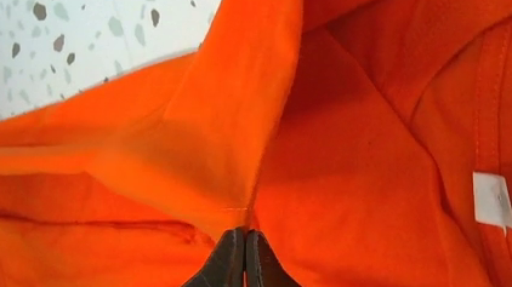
Looking through the camera, the small white tag seen at (x=491, y=196) is about 0.233 metres away.
The depth of the orange cloth seen at (x=368, y=18) is 0.258 metres.
The estimate for the length of the small white tag seen at (x=491, y=196) is 0.025 metres.
